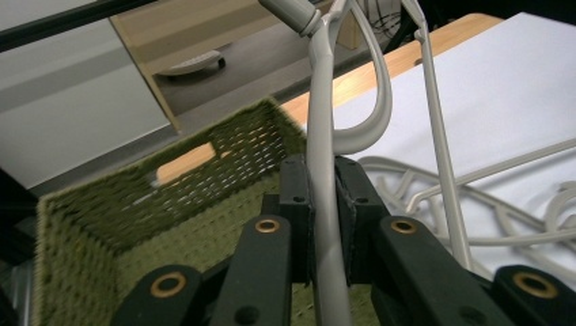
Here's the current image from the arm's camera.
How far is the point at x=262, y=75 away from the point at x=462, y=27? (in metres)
Close to 1.236 metres.
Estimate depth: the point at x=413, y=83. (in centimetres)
Close to 51.5 centimetres.
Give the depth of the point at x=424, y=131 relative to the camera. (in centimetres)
43.3 centimetres, roughly.
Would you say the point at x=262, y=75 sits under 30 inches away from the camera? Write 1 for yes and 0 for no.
0
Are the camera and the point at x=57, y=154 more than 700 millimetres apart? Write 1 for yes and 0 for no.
1
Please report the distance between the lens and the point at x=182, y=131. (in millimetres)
The depth is 1497 millimetres.
